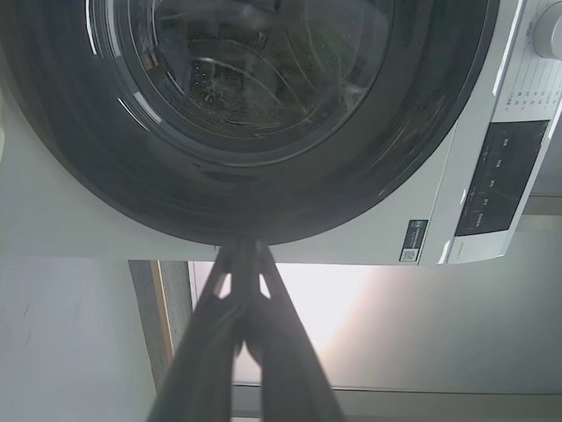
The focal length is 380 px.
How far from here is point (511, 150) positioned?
459mm

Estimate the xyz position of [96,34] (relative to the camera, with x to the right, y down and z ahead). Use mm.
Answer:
(-200, -191, 390)

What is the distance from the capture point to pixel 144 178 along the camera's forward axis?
1.466 ft

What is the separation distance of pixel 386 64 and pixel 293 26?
0.354 feet

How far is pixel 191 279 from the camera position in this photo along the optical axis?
1427mm

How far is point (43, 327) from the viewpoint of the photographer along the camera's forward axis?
84.1 cm

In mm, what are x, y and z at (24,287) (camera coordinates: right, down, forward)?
(-550, 164, 766)

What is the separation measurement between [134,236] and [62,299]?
0.559 metres

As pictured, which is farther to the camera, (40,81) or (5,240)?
(5,240)

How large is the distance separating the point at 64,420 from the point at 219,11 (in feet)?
3.509

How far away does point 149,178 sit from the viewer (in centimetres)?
44.7

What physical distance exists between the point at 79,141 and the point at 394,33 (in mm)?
363

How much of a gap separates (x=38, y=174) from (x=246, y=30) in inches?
12.77

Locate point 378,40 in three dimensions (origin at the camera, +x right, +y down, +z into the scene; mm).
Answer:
(101, -179, 399)

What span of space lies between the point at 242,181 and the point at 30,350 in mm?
705

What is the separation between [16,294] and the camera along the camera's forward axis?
0.742m

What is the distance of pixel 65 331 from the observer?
3.076 feet

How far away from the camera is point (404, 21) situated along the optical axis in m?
0.383

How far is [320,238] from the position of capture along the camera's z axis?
51.5 cm
